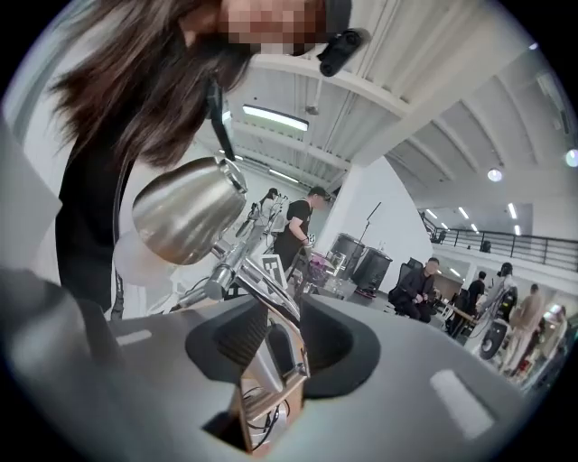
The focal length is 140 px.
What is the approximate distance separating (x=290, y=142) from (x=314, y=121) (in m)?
0.999

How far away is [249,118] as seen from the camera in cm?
269.8

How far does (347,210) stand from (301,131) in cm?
192.6

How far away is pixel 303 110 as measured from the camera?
6.244 ft

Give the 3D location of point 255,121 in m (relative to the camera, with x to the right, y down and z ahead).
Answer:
(-0.753, -2.568, 2.757)

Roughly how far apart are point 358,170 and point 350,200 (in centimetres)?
67.8

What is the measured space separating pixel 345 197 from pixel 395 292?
6.280ft

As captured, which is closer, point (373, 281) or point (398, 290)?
point (398, 290)

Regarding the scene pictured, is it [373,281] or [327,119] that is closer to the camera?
[327,119]

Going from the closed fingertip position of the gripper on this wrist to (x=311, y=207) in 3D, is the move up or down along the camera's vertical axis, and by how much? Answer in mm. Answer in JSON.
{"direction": "up", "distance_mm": 291}

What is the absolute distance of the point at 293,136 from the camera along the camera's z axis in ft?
9.381

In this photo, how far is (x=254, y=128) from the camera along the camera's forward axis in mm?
3006

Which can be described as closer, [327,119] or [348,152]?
[327,119]

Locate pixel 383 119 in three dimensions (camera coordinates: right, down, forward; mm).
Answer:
(1331, -1491, 1342)

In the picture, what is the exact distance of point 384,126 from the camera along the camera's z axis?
55.56 inches

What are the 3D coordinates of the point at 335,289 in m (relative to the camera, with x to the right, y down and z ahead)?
(0.461, 0.578, 1.181)

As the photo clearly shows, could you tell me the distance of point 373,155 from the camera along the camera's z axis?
191.5 cm

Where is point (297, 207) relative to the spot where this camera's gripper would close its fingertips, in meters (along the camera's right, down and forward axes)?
(0.128, -0.279, 1.361)

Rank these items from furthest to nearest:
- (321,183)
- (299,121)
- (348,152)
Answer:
(321,183) > (348,152) > (299,121)

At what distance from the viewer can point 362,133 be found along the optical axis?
1817 mm

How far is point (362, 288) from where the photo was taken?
2.694 meters

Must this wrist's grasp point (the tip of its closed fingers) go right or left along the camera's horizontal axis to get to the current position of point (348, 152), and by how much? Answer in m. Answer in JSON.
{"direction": "right", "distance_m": 1.315}

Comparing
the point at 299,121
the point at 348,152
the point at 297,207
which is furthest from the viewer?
the point at 348,152

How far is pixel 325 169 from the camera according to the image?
3.781 meters

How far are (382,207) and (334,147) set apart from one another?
1.581 m

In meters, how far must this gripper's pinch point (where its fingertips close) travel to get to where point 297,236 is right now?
1.392

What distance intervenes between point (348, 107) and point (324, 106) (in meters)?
0.376
